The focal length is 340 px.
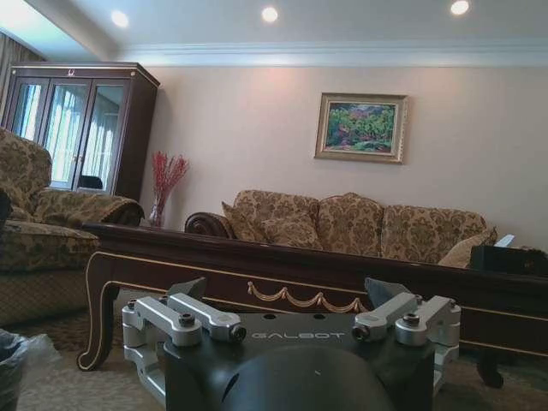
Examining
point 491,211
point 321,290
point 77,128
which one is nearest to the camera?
point 321,290

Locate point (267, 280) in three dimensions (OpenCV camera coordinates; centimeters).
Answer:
(-0.7, 23.0, 106.5)

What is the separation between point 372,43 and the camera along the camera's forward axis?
10.655ft

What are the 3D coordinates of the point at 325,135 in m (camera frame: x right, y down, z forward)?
(0.547, -0.704, 3.267)

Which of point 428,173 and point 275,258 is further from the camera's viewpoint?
point 428,173

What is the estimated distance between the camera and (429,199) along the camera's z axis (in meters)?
2.987

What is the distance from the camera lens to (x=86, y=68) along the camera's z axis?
135.47 inches

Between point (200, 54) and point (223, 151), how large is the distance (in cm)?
116.2

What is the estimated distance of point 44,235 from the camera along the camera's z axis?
1.445 meters

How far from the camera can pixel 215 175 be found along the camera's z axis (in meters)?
3.472

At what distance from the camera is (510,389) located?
151.4 cm

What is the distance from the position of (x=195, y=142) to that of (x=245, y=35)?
3.964 feet

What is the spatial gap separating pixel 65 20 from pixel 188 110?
1.456 metres

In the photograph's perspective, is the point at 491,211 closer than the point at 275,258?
No

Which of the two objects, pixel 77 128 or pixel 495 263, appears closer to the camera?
pixel 495 263

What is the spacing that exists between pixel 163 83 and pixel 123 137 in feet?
2.891

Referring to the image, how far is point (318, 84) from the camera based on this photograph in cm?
335.7

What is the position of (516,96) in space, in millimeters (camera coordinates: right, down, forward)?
(2189, -990, 2937)

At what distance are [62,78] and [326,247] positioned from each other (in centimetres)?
326.2

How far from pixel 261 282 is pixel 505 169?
281.3cm

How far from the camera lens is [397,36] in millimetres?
3127

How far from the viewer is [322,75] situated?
3.361m

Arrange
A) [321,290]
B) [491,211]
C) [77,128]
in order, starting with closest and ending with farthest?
[321,290] < [491,211] < [77,128]
